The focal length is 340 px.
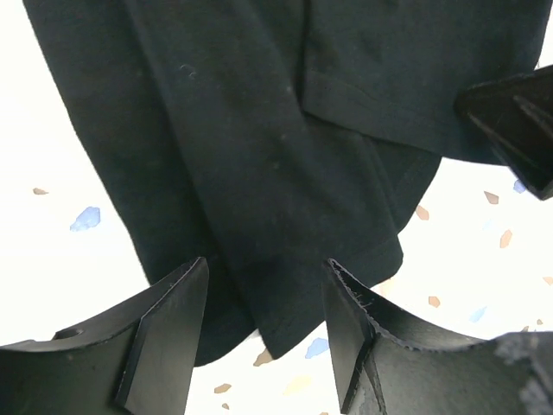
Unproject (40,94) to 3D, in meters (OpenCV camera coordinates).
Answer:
(-0.100, -0.048, 0.138)

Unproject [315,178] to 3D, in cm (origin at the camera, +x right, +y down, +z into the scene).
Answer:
(1.7, -1.6, 17.5)

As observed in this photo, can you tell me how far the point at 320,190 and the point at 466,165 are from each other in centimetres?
11.3

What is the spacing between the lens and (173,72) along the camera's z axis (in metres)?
0.146

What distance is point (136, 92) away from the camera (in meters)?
0.149

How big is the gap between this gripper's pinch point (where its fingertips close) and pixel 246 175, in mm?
45

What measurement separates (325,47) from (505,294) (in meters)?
0.232

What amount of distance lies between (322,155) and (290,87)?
1.48 inches

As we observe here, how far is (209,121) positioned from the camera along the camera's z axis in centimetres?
15.3

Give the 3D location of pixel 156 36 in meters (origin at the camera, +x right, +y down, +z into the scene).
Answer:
(-0.054, -0.074, 0.143)

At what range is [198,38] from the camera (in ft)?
0.483

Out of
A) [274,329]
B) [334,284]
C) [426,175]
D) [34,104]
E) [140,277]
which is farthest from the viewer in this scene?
[426,175]

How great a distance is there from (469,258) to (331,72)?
0.548 feet

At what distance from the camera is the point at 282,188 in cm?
17.1

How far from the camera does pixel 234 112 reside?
156 mm

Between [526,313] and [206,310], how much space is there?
0.262 metres

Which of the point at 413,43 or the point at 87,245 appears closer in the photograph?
the point at 87,245

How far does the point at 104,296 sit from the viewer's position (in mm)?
161

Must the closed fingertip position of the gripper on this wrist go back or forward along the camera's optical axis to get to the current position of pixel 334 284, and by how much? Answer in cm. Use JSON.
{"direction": "back", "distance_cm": 3.1}

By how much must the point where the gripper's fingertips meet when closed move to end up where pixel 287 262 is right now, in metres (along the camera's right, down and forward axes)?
(0.011, 0.003, 0.033)

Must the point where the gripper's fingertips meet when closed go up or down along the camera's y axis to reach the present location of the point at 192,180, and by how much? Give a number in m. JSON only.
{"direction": "up", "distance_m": 0.039}

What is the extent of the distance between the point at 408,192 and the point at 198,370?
0.162 metres

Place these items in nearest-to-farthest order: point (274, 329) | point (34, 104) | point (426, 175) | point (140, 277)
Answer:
1. point (34, 104)
2. point (140, 277)
3. point (274, 329)
4. point (426, 175)

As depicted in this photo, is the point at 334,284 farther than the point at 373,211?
No

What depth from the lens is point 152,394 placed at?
84 millimetres

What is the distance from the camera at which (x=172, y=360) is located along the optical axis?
0.099 m

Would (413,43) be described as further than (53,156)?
Yes
